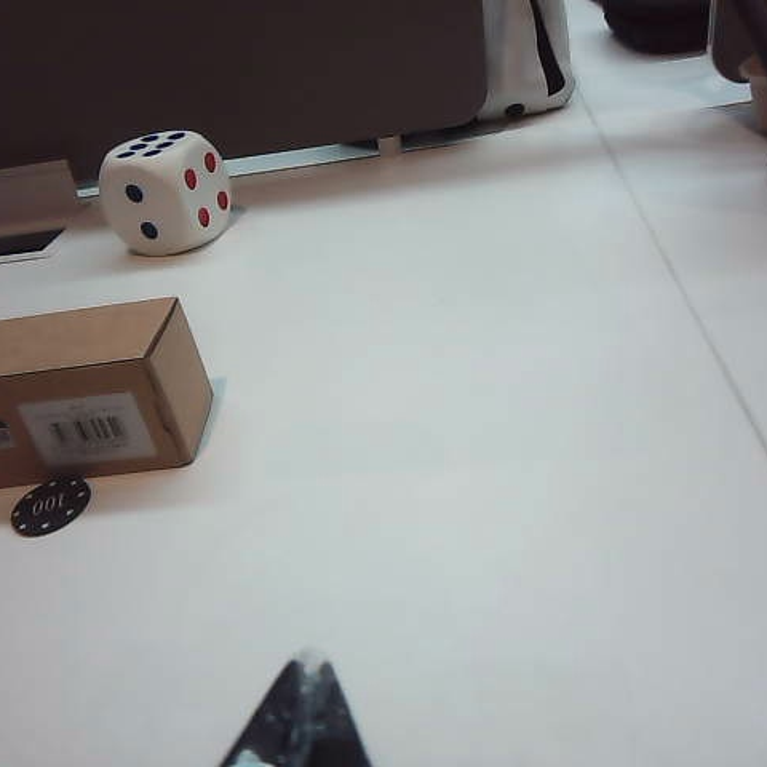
(1) What's the grasp width for the big white die (inches)?
Solution: 4.3 inches.
(2) What's the depth to the black chip (inches)?
Solution: 14.5 inches.
(3) From where this photo was taken, how far away is the rectangular box (inches)?
Solution: 14.1 inches.
(4) Measure how far the black chip at (x=53, y=505) and the big white die at (x=168, y=192) are from each other. (Unit: inches)
Solution: 12.0 inches.
